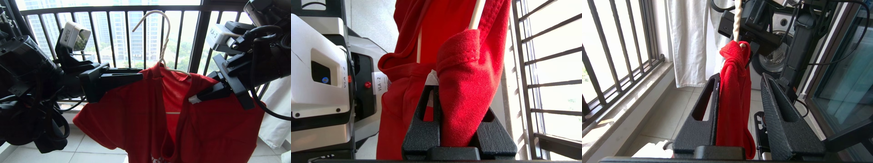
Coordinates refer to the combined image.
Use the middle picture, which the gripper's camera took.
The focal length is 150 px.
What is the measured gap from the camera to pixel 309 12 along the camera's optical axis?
18.22 inches

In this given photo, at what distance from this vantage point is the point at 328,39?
0.45m

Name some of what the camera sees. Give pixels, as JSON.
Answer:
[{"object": "hanger wire", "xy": [476, 13]}]

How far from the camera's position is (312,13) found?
1.534 feet

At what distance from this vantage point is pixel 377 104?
700mm

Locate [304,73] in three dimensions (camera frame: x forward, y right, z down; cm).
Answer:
(25.0, -22.8, -1.6)

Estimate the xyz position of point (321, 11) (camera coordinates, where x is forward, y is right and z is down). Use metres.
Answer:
(0.466, -0.372, -0.235)

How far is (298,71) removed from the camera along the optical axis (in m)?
0.24

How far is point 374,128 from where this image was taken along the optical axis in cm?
68.6

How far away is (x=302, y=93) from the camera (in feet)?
0.79

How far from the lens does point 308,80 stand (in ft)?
0.85
